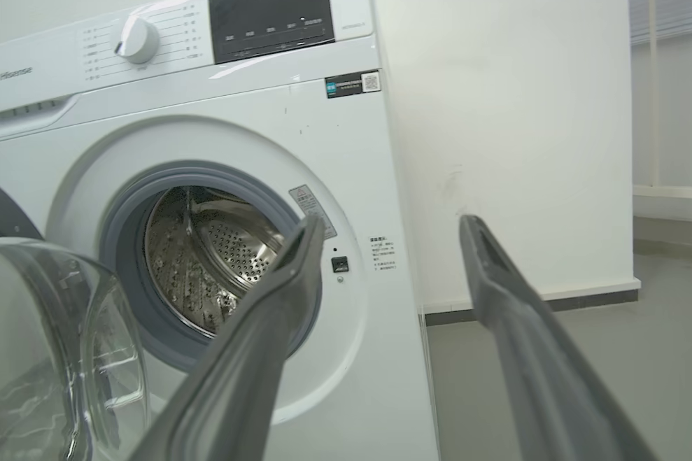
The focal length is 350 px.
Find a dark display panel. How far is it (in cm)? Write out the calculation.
Location: (270, 19)
Edges: (211, 30), (330, 7)
Apparent size = √((330 - 211)² + (30 - 7)²) = 121 px
Actual size ≈ 15.1 cm
Distance from the camera = focal length · actual size / apparent size = 350 · 15.1 / 121 = 43.7 cm
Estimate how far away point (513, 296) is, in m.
0.078
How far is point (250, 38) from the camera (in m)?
0.415
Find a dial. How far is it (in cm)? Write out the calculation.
Location: (137, 40)
Edges: (124, 58), (144, 19)
Apparent size = √((144 - 124)² + (58 - 19)²) = 44 px
Actual size ≈ 5.3 cm
Distance from the camera = focal length · actual size / apparent size = 350 · 5.3 / 44 = 42.2 cm
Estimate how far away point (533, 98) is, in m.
0.941
